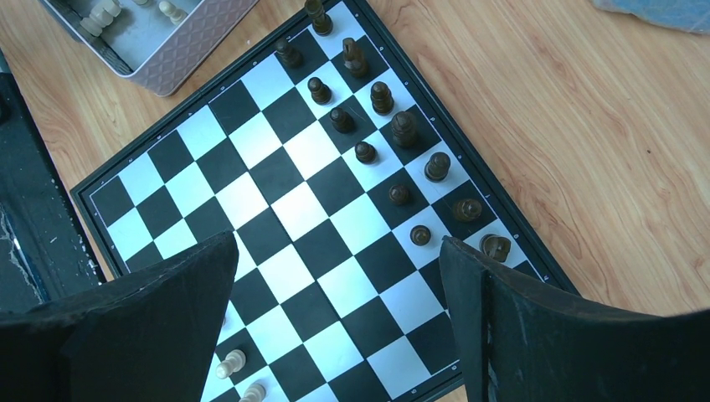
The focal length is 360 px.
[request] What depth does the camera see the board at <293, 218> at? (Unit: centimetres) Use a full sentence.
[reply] From the viewpoint of this photo, the board at <293, 218> is 29 centimetres away.
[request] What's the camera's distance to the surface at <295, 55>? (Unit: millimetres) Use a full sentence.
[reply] Looking through the camera, the surface at <295, 55> is about 288 millimetres away.
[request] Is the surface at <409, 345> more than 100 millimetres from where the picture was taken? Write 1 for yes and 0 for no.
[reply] 1
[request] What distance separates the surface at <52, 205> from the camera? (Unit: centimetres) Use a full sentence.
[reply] The surface at <52, 205> appears at a camera distance of 36 centimetres.
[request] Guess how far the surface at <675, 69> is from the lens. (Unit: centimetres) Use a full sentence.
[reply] The surface at <675, 69> lies at roughly 27 centimetres from the camera.
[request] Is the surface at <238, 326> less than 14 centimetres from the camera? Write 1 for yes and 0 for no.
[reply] 0
